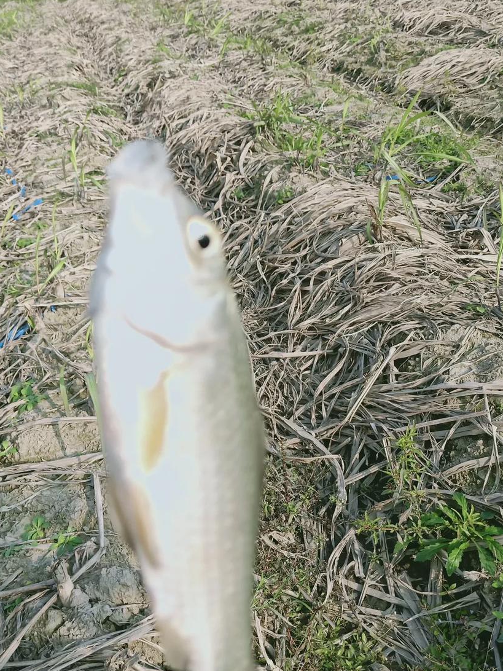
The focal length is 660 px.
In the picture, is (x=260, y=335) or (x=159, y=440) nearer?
(x=159, y=440)

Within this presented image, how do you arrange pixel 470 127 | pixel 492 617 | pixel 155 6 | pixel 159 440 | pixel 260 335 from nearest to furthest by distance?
pixel 159 440
pixel 492 617
pixel 260 335
pixel 470 127
pixel 155 6

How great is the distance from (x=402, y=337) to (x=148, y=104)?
506 centimetres

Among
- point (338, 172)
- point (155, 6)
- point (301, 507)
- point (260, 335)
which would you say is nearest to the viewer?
point (301, 507)

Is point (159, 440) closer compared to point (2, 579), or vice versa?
point (159, 440)

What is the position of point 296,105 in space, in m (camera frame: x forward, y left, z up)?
(6.16, -0.42, 2.15)

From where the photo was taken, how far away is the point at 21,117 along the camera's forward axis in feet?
23.0

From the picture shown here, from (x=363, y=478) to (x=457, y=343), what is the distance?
72 cm

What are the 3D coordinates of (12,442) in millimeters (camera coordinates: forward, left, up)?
(2882, 1041, -466)

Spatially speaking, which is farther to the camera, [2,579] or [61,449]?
[61,449]

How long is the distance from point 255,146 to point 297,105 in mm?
1572

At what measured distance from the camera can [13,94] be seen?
814 centimetres

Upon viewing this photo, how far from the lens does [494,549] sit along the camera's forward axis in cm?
219

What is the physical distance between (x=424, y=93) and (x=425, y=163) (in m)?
2.69

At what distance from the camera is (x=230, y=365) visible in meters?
0.53

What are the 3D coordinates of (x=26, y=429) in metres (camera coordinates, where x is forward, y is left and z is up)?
(2.90, 0.99, -0.41)

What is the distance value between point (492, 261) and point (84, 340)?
6.78ft

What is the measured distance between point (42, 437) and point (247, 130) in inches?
126

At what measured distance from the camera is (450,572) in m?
2.20

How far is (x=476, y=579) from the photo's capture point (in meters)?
2.20

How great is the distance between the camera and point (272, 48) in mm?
9563

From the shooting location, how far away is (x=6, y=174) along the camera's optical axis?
542 cm

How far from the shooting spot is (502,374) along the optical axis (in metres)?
2.65
